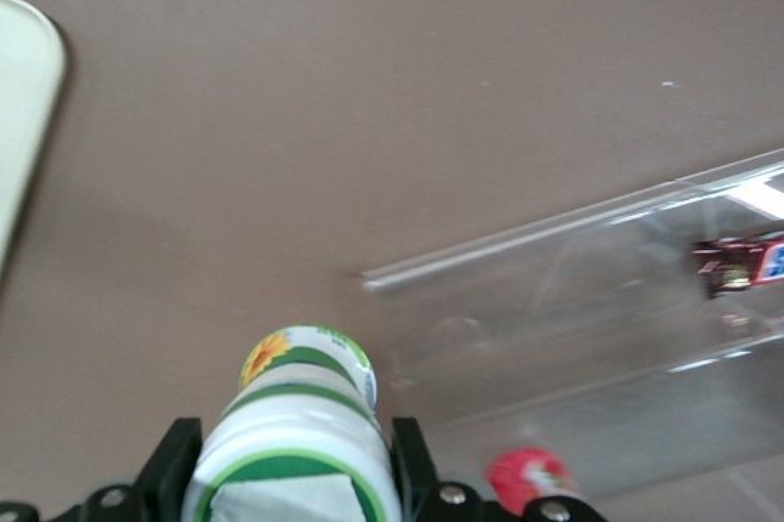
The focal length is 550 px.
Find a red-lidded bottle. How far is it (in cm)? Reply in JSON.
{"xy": [530, 475], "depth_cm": 31.0}
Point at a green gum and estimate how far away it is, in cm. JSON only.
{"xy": [294, 464], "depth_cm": 12.5}
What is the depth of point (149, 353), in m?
0.420
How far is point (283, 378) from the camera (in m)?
0.157
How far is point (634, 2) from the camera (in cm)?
36.2
